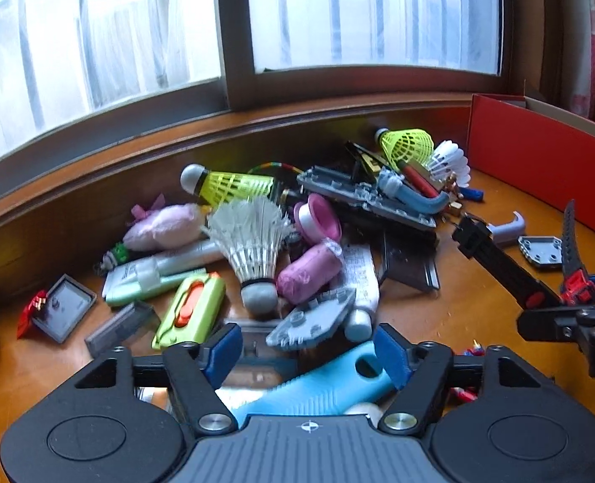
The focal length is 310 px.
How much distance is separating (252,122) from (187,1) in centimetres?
30.8

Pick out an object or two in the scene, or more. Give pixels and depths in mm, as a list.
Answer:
- wooden counter (449, 310): 215 mm
- white feather shuttlecock (252, 247): 234 mm
- green utility knife (190, 310): 214 mm
- light blue ribbed case (323, 386): 161 mm

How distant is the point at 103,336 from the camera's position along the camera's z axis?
0.688 feet

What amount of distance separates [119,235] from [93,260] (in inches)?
1.77

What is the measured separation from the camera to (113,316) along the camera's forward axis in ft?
0.753

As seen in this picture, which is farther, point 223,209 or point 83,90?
point 83,90

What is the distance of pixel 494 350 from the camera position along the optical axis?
0.083 m

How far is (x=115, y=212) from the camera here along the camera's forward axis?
0.966 ft

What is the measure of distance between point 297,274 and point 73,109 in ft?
1.592

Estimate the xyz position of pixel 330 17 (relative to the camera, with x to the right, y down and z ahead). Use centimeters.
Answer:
(6.1, -45.4, 51.8)

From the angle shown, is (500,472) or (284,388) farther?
(284,388)

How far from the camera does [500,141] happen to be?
37.6cm

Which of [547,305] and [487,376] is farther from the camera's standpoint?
[547,305]

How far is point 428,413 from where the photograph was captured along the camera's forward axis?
0.060 m

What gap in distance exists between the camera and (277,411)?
0.149m

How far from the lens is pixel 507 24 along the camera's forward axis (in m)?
0.516

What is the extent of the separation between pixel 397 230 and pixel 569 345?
0.182m

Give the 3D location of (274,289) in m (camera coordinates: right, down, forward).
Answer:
(-0.016, 0.034, 0.222)
